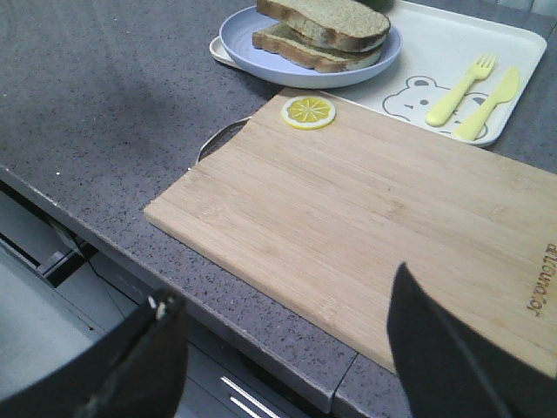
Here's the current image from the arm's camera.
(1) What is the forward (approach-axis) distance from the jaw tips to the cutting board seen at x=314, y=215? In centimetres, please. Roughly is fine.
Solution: The cutting board seen at x=314, y=215 is 24 cm ahead.
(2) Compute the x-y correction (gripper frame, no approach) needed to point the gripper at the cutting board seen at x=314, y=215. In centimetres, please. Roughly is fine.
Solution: To line the gripper up with the cutting board seen at x=314, y=215 in its own frame, it should move 3 cm to the right and 7 cm down.
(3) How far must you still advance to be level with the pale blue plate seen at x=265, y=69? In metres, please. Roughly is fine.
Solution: It's 0.40 m.
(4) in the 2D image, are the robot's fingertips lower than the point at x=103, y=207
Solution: Yes.
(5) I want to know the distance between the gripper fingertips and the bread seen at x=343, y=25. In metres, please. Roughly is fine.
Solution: 0.45 m away.
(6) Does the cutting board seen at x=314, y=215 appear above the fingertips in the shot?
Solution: Yes.
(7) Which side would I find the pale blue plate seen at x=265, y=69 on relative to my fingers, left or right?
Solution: Left, no doubt.
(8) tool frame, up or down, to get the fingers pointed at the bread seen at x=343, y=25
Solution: In gripper coordinates, the vertical direction toward the bread seen at x=343, y=25 is up.
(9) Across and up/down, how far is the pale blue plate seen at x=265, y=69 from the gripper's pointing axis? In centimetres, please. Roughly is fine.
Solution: It's 2 cm to the left and 4 cm up in the gripper's frame.
